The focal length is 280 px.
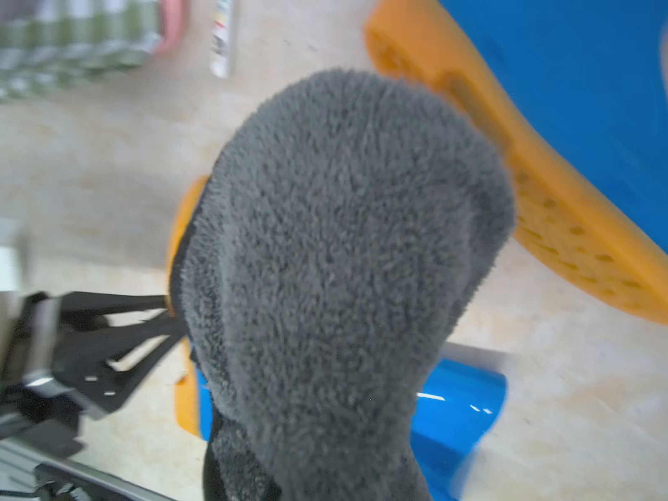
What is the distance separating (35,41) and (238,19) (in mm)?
224

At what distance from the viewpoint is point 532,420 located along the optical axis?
0.232 metres

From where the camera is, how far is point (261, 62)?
0.799 ft

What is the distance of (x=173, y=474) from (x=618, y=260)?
0.496 metres

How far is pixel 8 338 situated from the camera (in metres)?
0.164

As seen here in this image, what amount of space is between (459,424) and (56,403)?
28.7 centimetres

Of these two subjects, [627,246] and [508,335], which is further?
[508,335]

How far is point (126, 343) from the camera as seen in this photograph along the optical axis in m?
0.183

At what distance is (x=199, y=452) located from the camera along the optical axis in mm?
337

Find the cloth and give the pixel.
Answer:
(340, 260)

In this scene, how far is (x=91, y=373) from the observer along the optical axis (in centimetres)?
17.4

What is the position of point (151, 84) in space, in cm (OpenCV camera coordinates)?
(-18.0, -15.2, 27.5)

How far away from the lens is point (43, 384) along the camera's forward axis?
0.500 ft

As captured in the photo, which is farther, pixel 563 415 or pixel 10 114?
pixel 10 114

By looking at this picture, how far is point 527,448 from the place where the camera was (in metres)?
0.237

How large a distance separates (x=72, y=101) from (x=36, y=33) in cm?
5.8

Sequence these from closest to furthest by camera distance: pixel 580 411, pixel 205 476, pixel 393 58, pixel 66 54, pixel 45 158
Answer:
pixel 205 476, pixel 393 58, pixel 580 411, pixel 66 54, pixel 45 158

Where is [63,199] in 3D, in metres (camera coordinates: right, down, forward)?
(-0.330, -0.058, 0.332)
